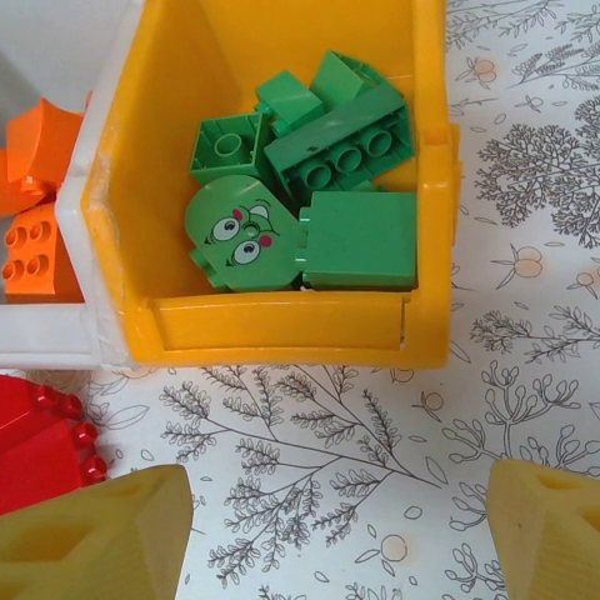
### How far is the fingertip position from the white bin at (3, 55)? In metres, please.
Estimated at 0.291 metres.

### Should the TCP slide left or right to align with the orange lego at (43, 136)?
Left, that's it.

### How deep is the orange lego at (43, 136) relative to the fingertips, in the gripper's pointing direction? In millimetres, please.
Around 156 millimetres to go.

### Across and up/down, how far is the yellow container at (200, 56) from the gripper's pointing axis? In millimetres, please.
Move the gripper 63 millimetres left and 79 millimetres up.

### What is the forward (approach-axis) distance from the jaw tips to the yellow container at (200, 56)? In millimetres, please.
187 millimetres forward.

